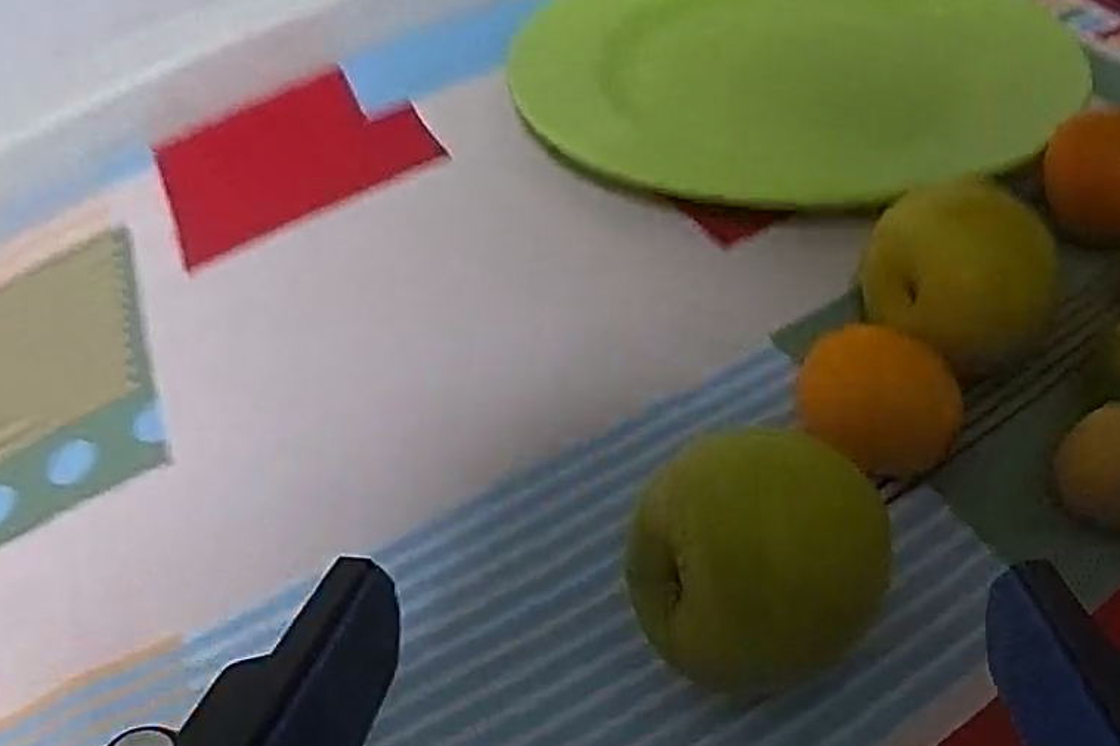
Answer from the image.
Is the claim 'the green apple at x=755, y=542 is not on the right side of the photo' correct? No
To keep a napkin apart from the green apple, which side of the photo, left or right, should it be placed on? Left
